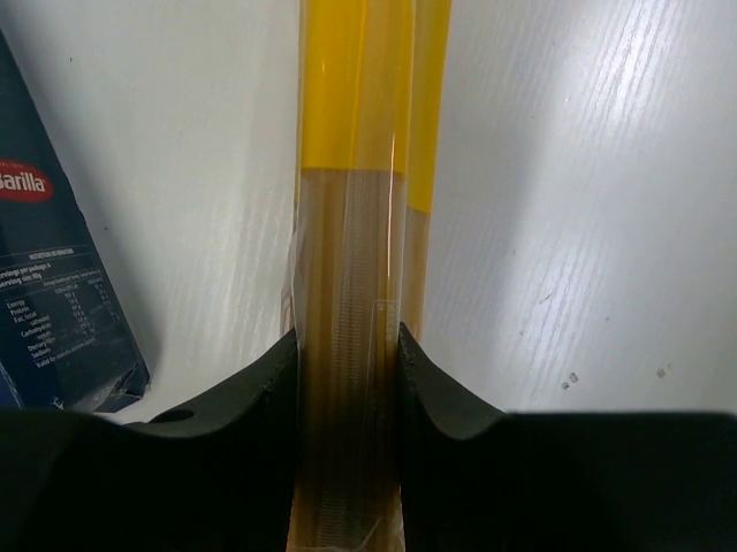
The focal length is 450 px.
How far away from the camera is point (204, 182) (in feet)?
0.649

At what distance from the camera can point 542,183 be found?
19.0cm

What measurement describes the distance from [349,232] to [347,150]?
0.075 ft

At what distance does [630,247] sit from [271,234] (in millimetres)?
156

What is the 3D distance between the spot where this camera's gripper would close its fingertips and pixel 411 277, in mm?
44

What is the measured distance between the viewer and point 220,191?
19.8 cm

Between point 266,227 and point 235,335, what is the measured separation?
52 mm

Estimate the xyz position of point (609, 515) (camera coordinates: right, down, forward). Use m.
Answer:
(0.016, 0.016, 0.030)

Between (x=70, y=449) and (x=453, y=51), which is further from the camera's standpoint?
(x=453, y=51)

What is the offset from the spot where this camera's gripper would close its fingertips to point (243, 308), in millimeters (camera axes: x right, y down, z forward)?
(-51, -4, 57)

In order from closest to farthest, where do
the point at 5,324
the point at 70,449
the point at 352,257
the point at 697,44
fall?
the point at 70,449 < the point at 352,257 < the point at 5,324 < the point at 697,44

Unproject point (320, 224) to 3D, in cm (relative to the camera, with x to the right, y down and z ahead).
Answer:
(-1.3, -1.5, 12.6)

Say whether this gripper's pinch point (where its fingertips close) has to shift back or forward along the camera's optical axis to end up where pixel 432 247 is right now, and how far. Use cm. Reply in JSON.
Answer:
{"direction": "forward", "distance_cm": 4.8}

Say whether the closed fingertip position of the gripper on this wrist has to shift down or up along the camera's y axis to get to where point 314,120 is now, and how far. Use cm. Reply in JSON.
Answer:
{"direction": "up", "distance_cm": 6.1}

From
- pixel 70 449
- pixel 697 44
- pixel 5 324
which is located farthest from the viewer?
pixel 697 44

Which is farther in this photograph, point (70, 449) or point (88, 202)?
point (88, 202)

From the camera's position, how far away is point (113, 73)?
192mm

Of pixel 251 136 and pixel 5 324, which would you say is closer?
pixel 5 324

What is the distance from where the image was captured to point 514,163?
0.623ft

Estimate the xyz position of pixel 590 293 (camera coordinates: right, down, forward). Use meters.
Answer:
(0.097, 0.006, 0.197)

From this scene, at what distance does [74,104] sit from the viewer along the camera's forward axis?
19.5cm

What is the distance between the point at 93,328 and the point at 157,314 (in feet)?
0.107

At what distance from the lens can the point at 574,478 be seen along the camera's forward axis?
0.031 m

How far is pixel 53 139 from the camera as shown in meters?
0.198

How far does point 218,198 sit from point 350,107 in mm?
98

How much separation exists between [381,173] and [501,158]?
0.086 metres

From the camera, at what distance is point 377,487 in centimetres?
12.1
